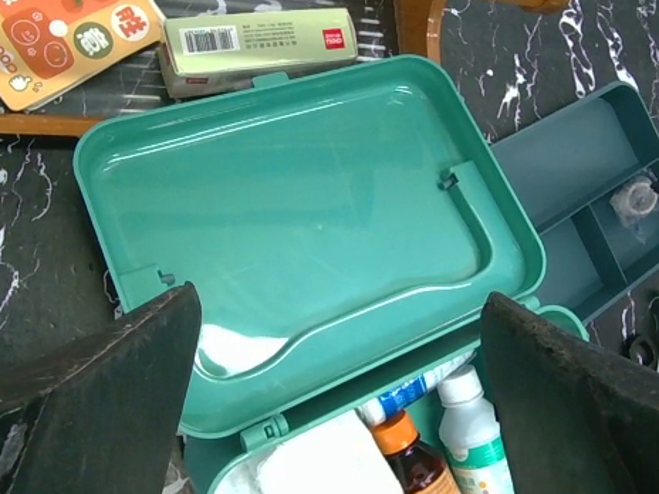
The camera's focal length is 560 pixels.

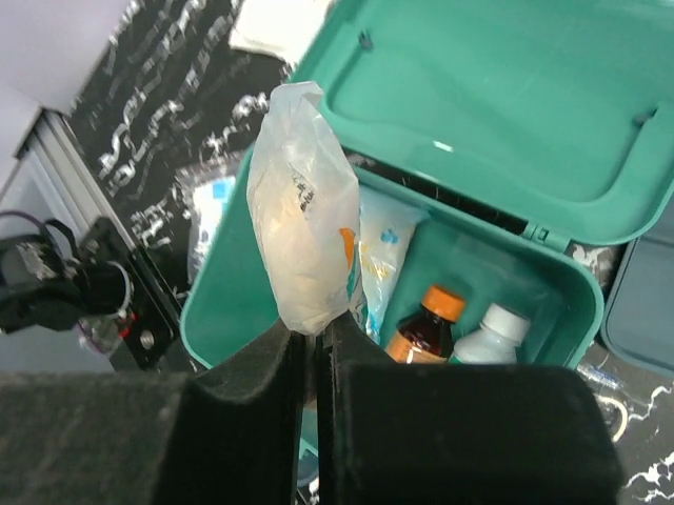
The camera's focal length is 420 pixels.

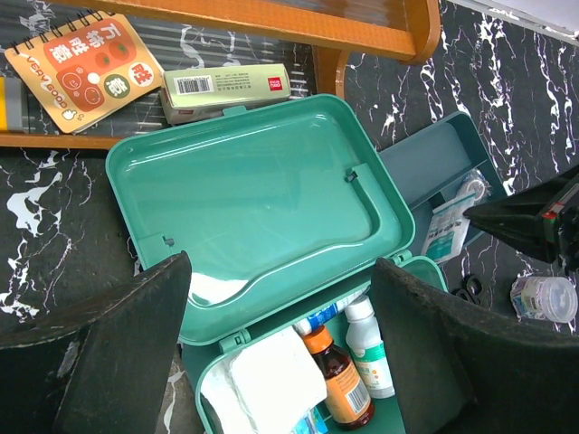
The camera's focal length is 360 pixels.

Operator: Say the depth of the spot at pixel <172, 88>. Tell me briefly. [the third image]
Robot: The spot at pixel <172, 88> sits about 29.7 centimeters away.
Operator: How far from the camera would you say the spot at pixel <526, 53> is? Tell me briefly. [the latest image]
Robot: Roughly 59.1 centimeters.
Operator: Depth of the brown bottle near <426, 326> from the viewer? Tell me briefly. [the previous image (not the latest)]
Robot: Looks like 29.3 centimeters.
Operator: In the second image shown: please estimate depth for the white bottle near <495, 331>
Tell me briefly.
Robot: That's 27.3 centimeters.
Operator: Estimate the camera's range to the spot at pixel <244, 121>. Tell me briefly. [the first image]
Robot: Somewhere near 30.3 centimeters.
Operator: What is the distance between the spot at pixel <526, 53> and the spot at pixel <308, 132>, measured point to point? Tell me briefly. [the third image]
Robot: roughly 51.0 centimeters
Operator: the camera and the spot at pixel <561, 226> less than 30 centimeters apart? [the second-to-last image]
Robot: Yes.
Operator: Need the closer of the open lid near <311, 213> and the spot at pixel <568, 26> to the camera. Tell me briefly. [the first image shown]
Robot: The open lid near <311, 213>.
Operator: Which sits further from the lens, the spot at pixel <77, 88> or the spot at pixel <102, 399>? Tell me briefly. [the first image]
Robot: The spot at pixel <77, 88> is the farther one.
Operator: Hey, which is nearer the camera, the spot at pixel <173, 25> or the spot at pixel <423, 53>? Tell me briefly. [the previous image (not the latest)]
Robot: The spot at pixel <423, 53>, it seems.
